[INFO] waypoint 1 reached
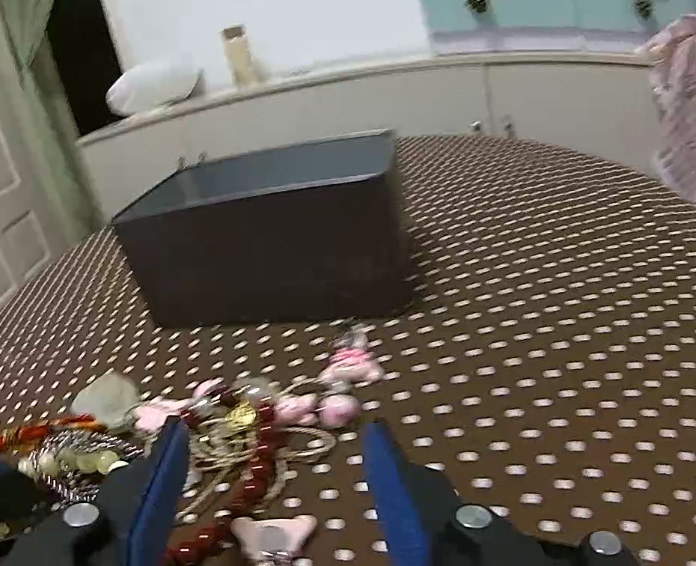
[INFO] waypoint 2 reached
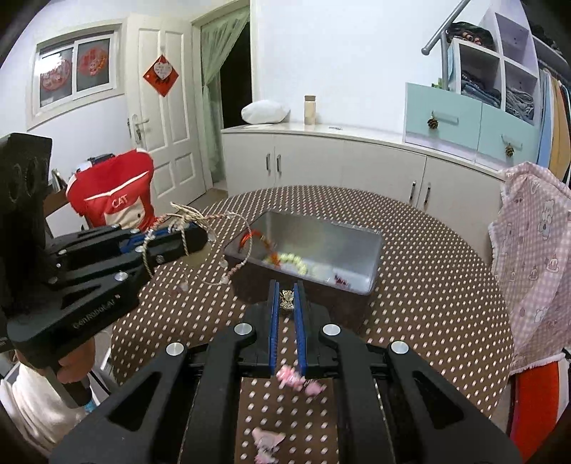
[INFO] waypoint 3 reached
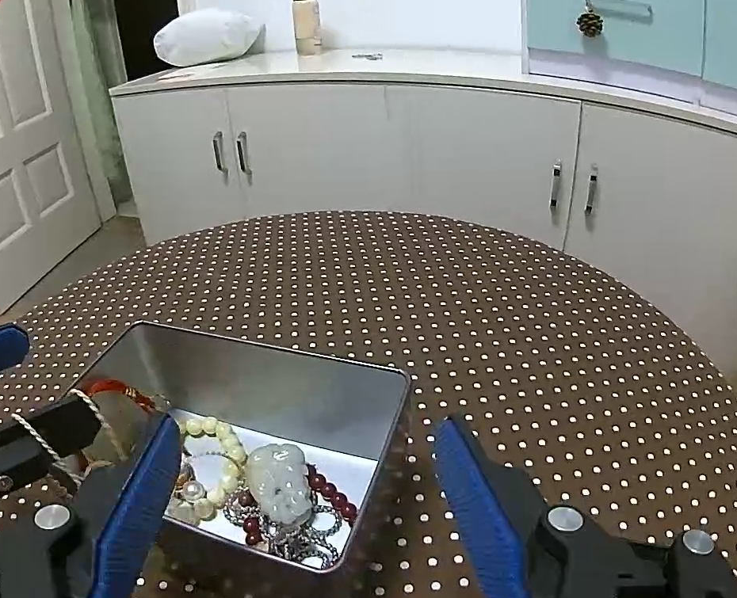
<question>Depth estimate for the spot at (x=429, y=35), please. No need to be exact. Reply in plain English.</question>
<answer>Approximately 1189 millimetres.</answer>
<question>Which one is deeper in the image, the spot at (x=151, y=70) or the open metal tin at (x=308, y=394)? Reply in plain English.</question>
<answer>The spot at (x=151, y=70).</answer>
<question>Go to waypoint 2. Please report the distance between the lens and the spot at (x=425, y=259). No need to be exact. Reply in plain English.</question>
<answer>273 millimetres, roughly.</answer>
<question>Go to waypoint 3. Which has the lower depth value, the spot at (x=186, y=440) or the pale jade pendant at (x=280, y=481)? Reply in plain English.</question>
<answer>The pale jade pendant at (x=280, y=481) is closer to the camera.</answer>
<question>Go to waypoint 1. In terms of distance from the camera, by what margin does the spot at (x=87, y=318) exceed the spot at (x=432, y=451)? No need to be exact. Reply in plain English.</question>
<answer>Roughly 124 millimetres.</answer>
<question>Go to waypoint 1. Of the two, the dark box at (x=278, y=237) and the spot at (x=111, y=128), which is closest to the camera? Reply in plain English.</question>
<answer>Going with the dark box at (x=278, y=237).</answer>
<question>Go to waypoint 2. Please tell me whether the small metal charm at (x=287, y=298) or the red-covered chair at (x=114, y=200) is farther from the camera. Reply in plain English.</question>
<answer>Looks like the red-covered chair.</answer>
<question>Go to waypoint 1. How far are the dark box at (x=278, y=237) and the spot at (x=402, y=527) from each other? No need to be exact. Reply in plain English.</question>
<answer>That's roughly 145 millimetres.</answer>
